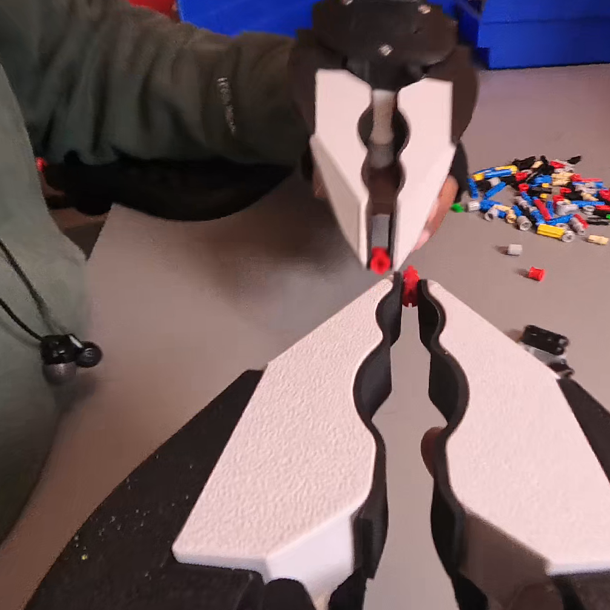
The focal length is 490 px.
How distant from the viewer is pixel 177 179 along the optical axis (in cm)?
39.8

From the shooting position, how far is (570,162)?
14.89 inches

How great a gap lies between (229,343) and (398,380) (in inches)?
3.83

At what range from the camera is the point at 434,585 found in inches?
6.62

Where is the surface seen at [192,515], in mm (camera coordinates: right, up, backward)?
(-15, -30, -73)

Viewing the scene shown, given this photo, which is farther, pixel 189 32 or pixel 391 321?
pixel 189 32

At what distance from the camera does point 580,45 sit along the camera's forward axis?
1.777 ft

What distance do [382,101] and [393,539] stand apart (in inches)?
8.18

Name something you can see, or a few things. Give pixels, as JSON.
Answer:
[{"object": "red pin", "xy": [409, 286]}]

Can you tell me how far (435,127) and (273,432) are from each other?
0.587 feet

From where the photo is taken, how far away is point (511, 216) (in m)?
0.327

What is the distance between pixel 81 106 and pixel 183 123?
6.3 centimetres

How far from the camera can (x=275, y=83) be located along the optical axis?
346 mm

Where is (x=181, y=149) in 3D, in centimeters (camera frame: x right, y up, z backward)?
(-8.3, 11.4, -39.7)

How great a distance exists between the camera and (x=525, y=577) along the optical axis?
5.9 centimetres

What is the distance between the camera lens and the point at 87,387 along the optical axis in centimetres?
27.8

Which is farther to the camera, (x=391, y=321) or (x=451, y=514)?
(x=391, y=321)
